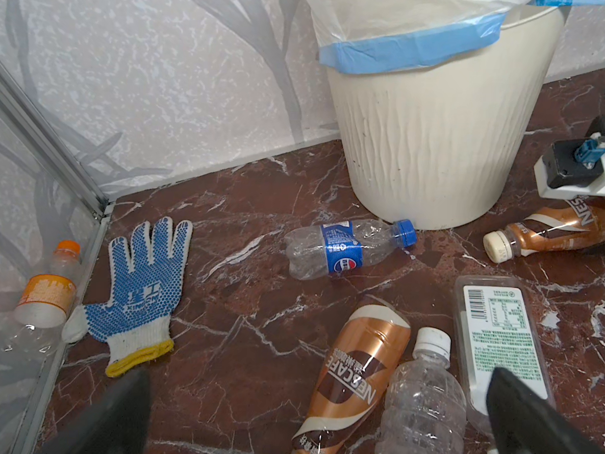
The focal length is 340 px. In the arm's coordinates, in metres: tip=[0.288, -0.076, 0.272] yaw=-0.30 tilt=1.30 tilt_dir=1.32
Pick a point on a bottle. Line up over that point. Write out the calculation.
Bottle: at (335, 247)
Where the gripper would land: below the picture
Gap right in the picture ≈ -0.009 m
Gap up in the picture ≈ 0.216 m
Picture right, in the arm's axes = (cos(yaw), sin(yaw)) = (cos(-0.30), sin(-0.30)) = (0.955, -0.296)
Picture up, in the arm's axes = (-sin(yaw), cos(yaw)) = (0.296, 0.955)
Move = gap right · picture right + gap up · picture up = -0.009 · (0.955, -0.296) + 0.216 · (0.296, 0.955) = (0.055, 0.209) m
Goal = tip + move = (0.288, -0.076) + (0.055, 0.209) = (0.343, 0.133) m
Distance to move = √(0.055² + 0.209²) = 0.216 m
Lined up before the move (within 0.02 m)? 0.216 ≥ 0.02, so no
